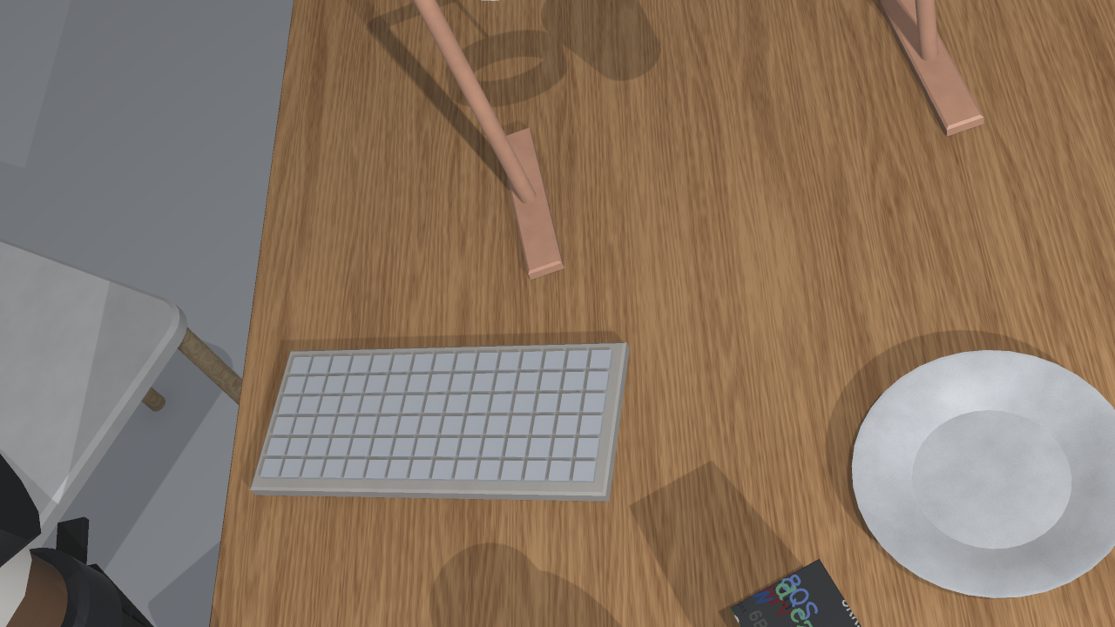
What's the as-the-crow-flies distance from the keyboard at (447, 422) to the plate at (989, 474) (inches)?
about 15.9 inches
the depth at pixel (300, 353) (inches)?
about 42.1 inches
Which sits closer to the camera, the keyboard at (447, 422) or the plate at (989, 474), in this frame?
the plate
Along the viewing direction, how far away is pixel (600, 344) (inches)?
about 38.7 inches
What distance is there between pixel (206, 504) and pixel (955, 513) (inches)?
about 55.0 inches
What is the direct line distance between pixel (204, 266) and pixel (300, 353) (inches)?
about 49.0 inches
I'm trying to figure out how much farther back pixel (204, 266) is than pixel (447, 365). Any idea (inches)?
about 48.3 inches
